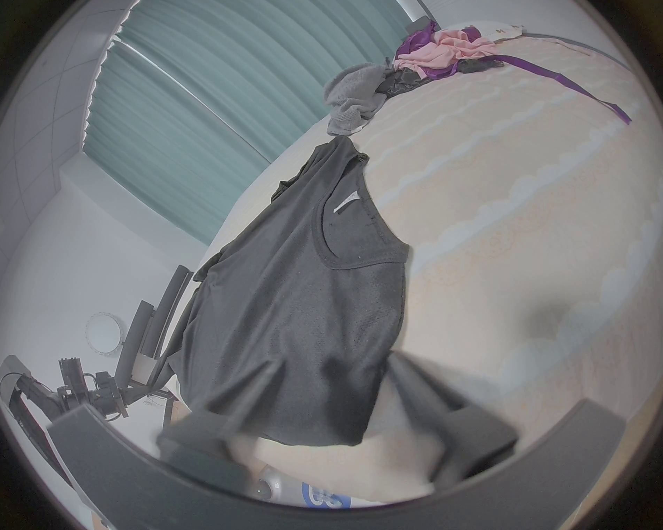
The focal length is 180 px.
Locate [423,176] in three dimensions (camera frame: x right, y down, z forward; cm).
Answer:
(7.9, -7.6, 13.5)

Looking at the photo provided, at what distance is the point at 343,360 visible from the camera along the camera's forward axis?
3.82 inches

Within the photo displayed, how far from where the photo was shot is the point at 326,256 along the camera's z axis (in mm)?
160

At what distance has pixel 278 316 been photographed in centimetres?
15.4

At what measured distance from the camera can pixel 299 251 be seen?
0.188 m

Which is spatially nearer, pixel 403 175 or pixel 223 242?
pixel 403 175

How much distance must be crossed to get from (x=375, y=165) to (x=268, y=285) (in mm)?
183

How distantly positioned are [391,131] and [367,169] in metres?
0.091

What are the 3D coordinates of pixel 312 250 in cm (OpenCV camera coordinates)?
(-1.9, -1.4, 17.7)

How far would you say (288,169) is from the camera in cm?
52.2

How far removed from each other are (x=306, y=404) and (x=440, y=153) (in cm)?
22.5

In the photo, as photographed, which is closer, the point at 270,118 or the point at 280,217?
the point at 280,217

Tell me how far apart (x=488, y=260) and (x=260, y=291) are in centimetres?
19.2

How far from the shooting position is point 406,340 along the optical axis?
0.275 feet

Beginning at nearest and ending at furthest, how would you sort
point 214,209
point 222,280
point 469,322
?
point 469,322 → point 222,280 → point 214,209

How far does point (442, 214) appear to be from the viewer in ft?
0.347

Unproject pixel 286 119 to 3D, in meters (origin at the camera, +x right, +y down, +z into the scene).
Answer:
(-0.370, -1.206, 1.221)

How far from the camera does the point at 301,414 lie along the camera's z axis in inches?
3.68

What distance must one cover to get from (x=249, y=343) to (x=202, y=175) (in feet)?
7.020

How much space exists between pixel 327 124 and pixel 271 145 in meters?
1.035

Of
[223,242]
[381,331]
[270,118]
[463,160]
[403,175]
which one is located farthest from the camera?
[270,118]

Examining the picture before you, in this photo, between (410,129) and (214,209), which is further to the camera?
(214,209)

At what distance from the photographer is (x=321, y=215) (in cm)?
19.9
